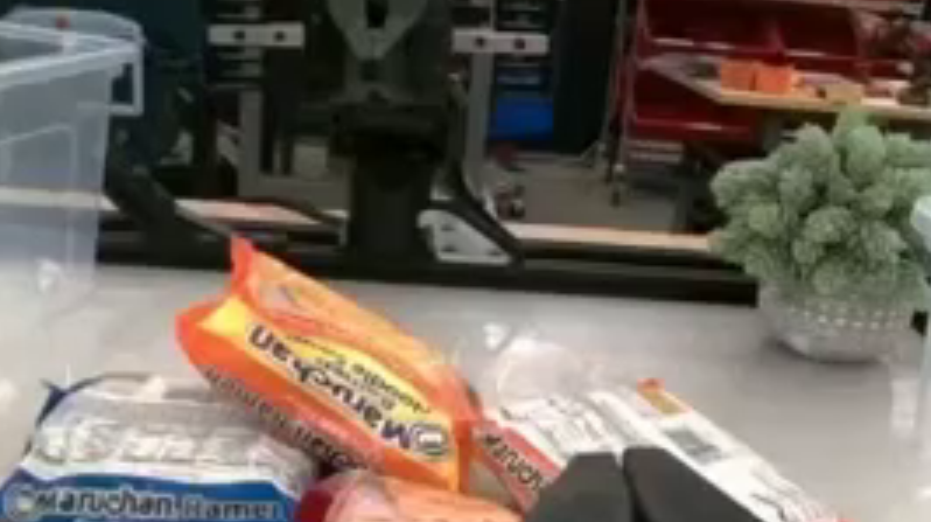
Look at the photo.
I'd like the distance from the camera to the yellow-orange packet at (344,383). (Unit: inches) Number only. 18.1
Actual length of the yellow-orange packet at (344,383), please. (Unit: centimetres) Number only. 12.2
